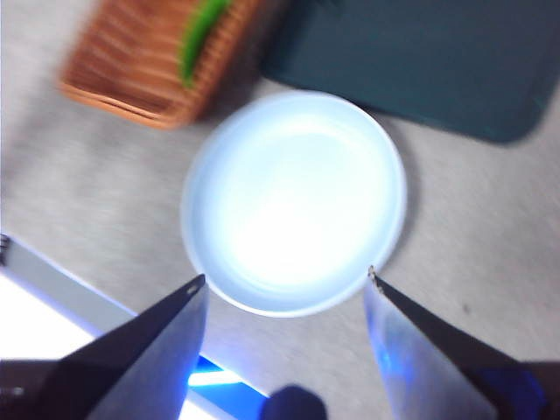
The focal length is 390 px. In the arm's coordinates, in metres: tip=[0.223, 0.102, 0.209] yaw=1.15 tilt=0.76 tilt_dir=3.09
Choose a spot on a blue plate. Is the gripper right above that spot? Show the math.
Blue plate: at (292, 201)
Going straight down, the gripper lands at: (364, 319)
Error right in the picture ≈ -0.060 m
Error up in the picture ≈ 0.105 m
Picture right, in the arm's axes = (cos(yaw), sin(yaw)) = (cos(1.15), sin(1.15)) = (0.408, 0.913)
Picture up, in the arm's axes = (-sin(yaw), cos(yaw)) = (-0.913, 0.408)
Move = error right × picture right + error up × picture up = -0.060 × (0.408, 0.913) + 0.105 × (-0.913, 0.408) = (-0.120, -0.012) m
Target = tip + move = (0.223, 0.102) + (-0.120, -0.012) = (0.103, 0.090) m
Length of the move = √((-0.120)² + (-0.012)²) = 0.121 m
Lined up (within 0.02 m)? 0.121 ≥ 0.02, so no
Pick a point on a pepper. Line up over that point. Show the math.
Pepper: at (199, 31)
Going straight down, the gripper lands at: (364, 319)
Error right in the picture ≈ -0.146 m
Error up in the picture ≈ 0.282 m
Picture right, in the arm's axes = (cos(yaw), sin(yaw)) = (cos(1.15), sin(1.15)) = (0.408, 0.913)
Picture up, in the arm's axes = (-sin(yaw), cos(yaw)) = (-0.913, 0.408)
Move = error right × picture right + error up × picture up = -0.146 × (0.408, 0.913) + 0.282 × (-0.913, 0.408) = (-0.317, -0.018) m
Target = tip + move = (0.223, 0.102) + (-0.317, -0.018) = (-0.094, 0.084) m
Length of the move = √((-0.317)² + (-0.018)²) = 0.318 m
Lined up already (within 0.02 m)? 0.318 ≥ 0.02, so no
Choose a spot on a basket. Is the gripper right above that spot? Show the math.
Basket: at (150, 69)
Going straight down, the gripper lands at: (364, 319)
Error right in the picture ≈ -0.232 m
Error up in the picture ≈ 0.282 m
Picture right, in the arm's axes = (cos(yaw), sin(yaw)) = (cos(1.15), sin(1.15)) = (0.408, 0.913)
Picture up, in the arm's axes = (-sin(yaw), cos(yaw)) = (-0.913, 0.408)
Move = error right × picture right + error up × picture up = -0.232 × (0.408, 0.913) + 0.282 × (-0.913, 0.408) = (-0.352, -0.097) m
Target = tip + move = (0.223, 0.102) + (-0.352, -0.097) = (-0.129, 0.005) m
Length of the move = √((-0.352)² + (-0.097)²) = 0.365 m
Lined up (within 0.02 m)? 0.365 ≥ 0.02, so no
